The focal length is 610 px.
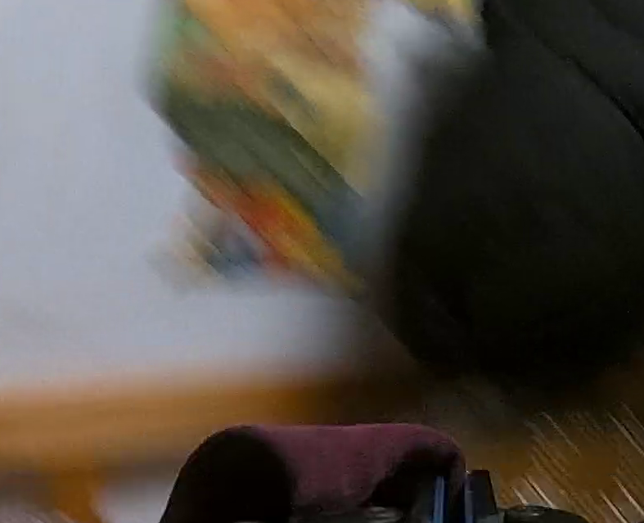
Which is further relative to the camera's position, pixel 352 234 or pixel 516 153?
pixel 352 234

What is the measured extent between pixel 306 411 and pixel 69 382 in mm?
245

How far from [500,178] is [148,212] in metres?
0.351

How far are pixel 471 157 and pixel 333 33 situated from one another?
34.1cm

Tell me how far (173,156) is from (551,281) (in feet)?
1.293

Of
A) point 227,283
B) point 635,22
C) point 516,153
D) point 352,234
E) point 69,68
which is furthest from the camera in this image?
point 352,234

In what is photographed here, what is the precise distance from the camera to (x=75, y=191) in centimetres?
56.0

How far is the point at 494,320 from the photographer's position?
0.436m

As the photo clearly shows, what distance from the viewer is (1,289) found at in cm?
52.0

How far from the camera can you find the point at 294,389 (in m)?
0.608

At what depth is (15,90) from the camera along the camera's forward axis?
0.522 m

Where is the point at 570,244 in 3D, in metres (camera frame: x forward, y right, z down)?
(0.415, 0.179, -0.015)

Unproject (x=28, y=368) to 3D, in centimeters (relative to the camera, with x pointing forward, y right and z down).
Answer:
(51.8, -28.1, 8.9)

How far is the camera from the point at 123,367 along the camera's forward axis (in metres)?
0.534

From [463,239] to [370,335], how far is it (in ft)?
1.057

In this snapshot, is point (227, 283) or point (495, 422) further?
point (227, 283)

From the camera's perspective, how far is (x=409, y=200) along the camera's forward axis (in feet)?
1.525

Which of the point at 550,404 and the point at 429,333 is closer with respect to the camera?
the point at 429,333

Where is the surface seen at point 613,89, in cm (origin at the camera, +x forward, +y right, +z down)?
(44.8, 23.3, -15.0)

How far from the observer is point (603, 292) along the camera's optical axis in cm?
42.8

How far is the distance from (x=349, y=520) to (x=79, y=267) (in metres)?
0.525

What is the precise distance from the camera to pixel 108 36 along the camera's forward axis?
1.860ft

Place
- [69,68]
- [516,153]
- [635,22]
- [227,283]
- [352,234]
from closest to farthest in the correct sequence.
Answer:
[516,153]
[635,22]
[69,68]
[227,283]
[352,234]
